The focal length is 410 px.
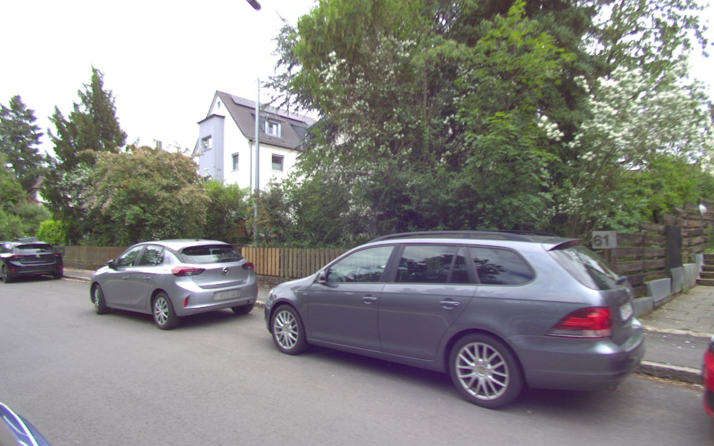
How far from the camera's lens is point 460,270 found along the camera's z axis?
3852 mm

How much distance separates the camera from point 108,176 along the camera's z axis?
1599 centimetres

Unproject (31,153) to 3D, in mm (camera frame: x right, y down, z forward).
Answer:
(-50164, -10494, 63786)

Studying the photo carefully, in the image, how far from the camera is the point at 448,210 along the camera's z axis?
26.0ft

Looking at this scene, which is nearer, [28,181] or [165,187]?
[165,187]

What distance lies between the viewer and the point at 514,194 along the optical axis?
7122 millimetres

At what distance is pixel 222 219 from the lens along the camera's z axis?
78.9ft

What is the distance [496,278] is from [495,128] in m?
3.86

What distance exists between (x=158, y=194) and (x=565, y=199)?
1429cm

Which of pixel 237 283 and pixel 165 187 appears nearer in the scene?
pixel 237 283

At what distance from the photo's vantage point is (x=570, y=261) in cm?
325

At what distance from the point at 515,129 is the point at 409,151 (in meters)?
2.62

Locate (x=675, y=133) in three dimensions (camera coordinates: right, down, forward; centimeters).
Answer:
(483, -132, 628)

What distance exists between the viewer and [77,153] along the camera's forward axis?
16039 millimetres

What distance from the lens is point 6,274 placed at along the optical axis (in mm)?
14282

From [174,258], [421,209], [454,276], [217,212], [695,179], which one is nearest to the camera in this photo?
[454,276]

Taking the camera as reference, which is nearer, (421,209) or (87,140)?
(421,209)

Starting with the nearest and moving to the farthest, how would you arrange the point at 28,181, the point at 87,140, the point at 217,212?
the point at 87,140 < the point at 217,212 < the point at 28,181

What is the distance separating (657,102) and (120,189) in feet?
52.1

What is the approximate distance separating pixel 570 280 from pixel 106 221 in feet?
66.1

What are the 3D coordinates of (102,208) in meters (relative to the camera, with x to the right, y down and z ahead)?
(-9.78, -0.53, 15.87)

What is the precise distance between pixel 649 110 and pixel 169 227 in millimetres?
15055

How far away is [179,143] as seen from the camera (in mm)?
17644
